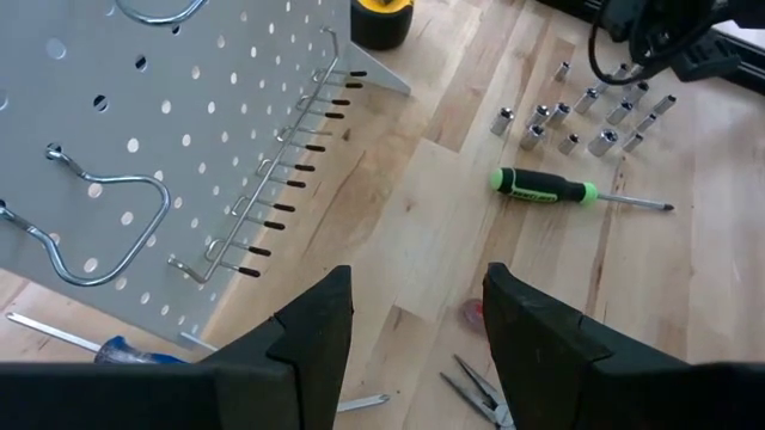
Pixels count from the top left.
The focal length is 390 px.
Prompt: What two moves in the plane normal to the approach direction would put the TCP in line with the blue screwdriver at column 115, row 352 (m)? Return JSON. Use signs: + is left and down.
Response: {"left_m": 0.208, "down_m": 0.133}

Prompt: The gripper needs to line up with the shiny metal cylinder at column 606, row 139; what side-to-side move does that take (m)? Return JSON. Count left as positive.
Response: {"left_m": -0.234}

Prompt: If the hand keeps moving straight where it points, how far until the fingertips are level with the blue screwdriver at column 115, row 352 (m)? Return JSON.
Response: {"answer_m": 0.132}

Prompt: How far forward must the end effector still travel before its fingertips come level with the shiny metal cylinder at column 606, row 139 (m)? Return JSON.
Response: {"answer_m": 0.334}

